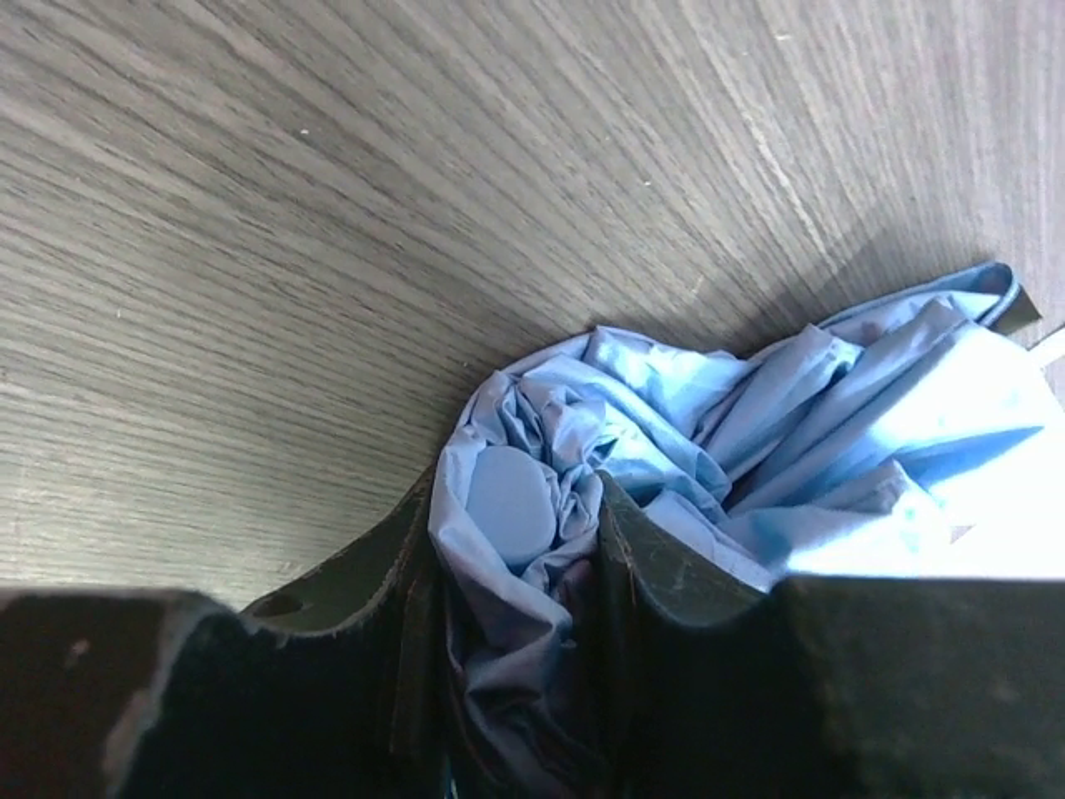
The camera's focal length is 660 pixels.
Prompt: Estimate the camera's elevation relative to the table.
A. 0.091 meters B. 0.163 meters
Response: A

